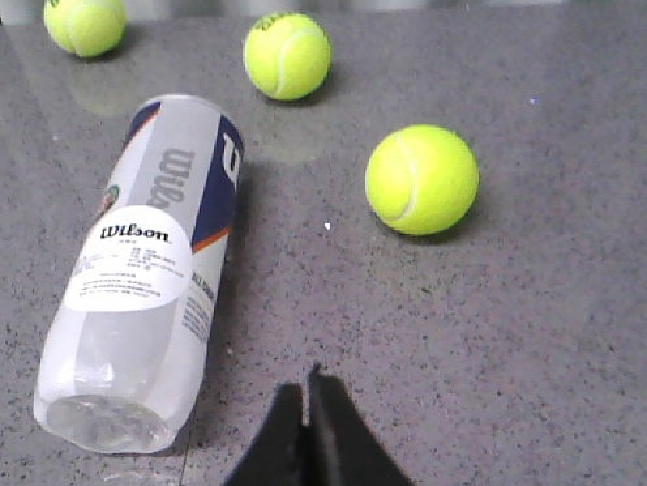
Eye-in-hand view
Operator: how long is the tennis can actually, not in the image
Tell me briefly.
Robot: Around 8.4 in long.
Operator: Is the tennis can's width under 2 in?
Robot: no
